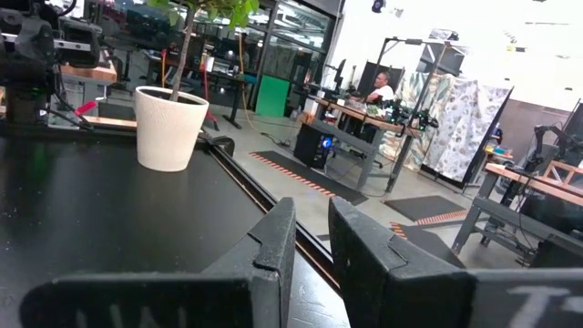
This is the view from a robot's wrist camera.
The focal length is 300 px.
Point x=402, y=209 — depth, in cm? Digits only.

302.9

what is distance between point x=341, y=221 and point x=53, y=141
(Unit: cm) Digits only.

66.5

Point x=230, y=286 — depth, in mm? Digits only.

35

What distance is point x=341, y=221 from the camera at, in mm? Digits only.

87

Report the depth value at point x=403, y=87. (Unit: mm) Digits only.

3916

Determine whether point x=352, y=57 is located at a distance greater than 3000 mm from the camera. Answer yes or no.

Yes.

